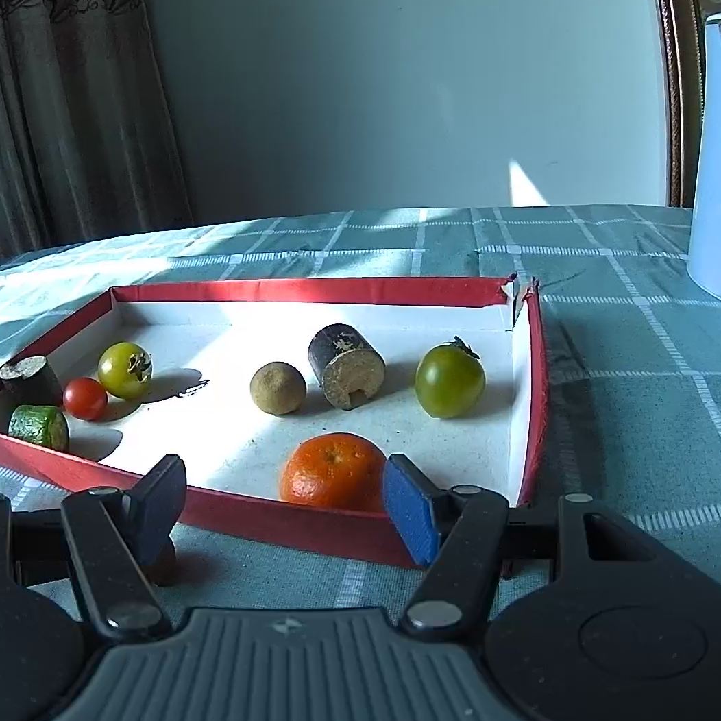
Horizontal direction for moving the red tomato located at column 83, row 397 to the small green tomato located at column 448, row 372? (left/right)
right

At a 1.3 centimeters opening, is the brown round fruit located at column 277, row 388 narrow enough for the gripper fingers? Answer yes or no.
no

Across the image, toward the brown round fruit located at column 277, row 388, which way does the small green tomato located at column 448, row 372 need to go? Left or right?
left

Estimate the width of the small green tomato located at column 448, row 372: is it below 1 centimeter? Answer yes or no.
no

